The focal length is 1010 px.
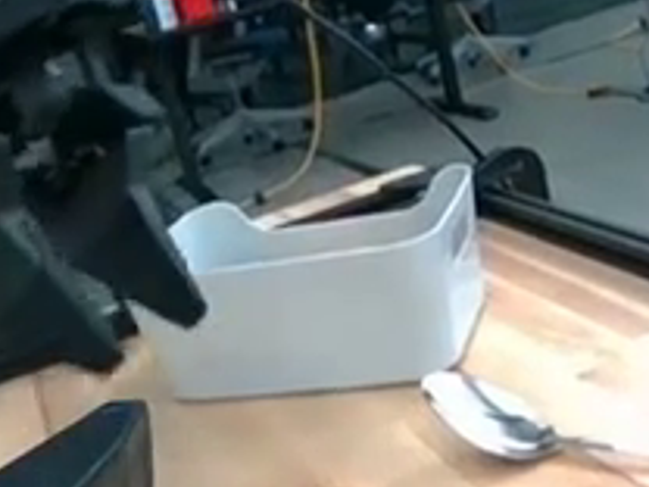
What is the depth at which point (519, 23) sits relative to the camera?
499.6cm

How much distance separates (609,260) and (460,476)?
0.24 metres

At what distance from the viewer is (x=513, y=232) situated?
73.0cm

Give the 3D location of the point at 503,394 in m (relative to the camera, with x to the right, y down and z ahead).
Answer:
(0.085, 0.072, 0.478)

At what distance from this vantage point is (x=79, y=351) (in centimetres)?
30.2

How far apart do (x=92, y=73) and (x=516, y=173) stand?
19.54 inches

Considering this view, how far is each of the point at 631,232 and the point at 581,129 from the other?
3633 millimetres

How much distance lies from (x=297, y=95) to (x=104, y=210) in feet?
14.74

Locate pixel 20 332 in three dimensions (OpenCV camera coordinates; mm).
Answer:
(-90, 26, 300)

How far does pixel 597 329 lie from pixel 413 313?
0.10 metres

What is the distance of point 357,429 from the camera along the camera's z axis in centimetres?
51.4

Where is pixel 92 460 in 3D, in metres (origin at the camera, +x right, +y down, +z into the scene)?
(-0.020, 0.019, 0.088)

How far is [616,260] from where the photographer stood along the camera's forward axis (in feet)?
2.07

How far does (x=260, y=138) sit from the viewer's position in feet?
15.66

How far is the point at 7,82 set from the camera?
1.119 ft

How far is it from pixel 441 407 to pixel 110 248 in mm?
181

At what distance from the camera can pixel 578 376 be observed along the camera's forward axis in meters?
0.51

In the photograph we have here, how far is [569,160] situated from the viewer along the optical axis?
3.79 metres
